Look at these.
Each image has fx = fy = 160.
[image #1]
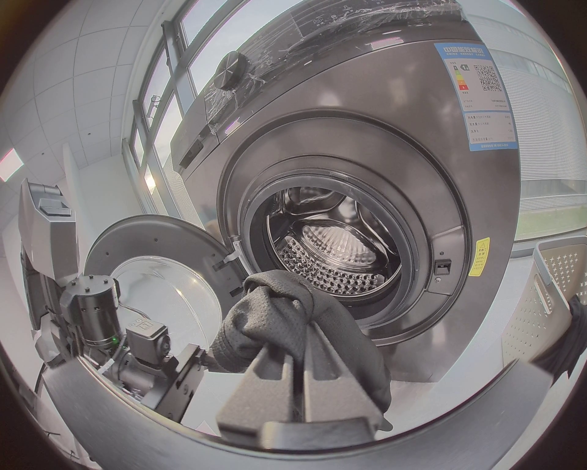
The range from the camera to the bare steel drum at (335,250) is 58.3 cm.
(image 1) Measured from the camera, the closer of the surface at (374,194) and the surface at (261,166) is the surface at (374,194).
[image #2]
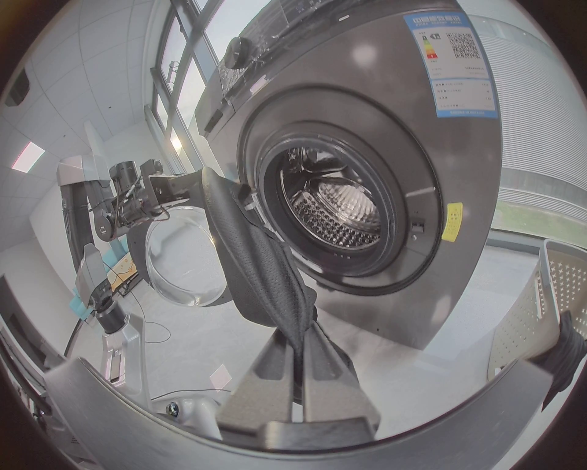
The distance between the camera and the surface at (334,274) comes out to 40.5 cm.
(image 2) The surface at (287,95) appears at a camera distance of 18.7 cm.
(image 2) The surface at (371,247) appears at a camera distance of 35.9 cm.
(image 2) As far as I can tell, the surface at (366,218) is 56.6 cm from the camera.
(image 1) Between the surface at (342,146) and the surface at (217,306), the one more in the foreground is the surface at (342,146).
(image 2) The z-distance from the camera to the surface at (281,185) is 44.4 cm.
